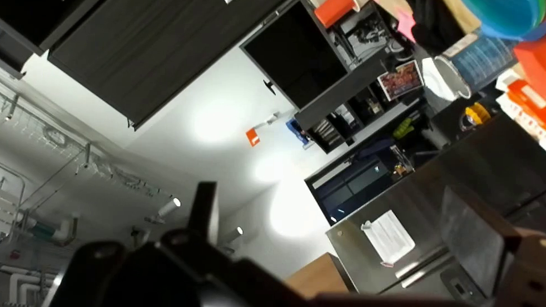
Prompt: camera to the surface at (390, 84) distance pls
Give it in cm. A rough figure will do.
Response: 470 centimetres

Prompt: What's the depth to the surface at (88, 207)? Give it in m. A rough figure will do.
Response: 5.04 metres

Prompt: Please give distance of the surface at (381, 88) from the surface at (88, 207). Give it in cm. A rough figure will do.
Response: 395 centimetres

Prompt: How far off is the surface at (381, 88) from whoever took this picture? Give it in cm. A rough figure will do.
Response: 512 centimetres

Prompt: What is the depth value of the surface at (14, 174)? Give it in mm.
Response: 4390 millimetres

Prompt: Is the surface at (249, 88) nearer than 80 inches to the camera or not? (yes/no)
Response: no

